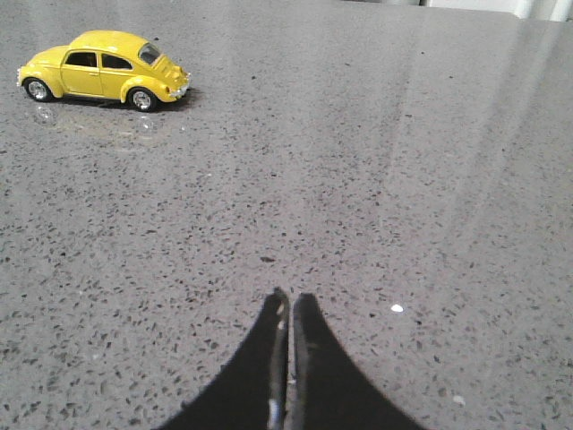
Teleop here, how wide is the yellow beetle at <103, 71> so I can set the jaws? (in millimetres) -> around 45 millimetres
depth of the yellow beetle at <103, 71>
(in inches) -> around 11.2 inches
